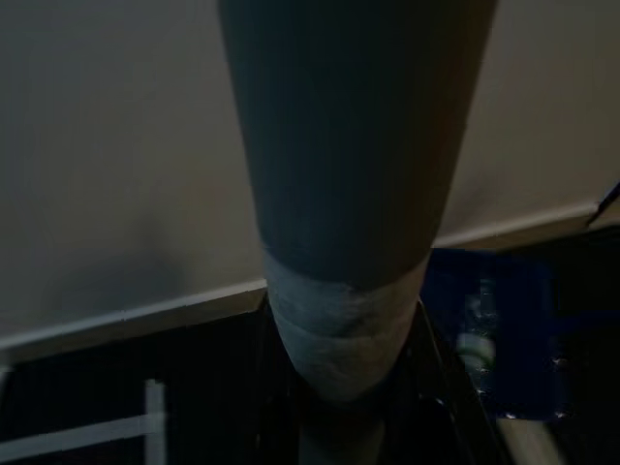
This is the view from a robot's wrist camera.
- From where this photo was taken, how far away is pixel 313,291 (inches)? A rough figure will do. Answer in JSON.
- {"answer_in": 2}
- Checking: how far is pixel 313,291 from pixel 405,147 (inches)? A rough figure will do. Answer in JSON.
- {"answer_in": 1}
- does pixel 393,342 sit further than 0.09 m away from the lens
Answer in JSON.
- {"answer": false}
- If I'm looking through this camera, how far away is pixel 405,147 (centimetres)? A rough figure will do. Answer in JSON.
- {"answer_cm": 5}
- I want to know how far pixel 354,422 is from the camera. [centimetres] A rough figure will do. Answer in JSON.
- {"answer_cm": 7}
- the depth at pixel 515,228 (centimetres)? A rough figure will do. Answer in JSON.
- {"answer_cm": 72}
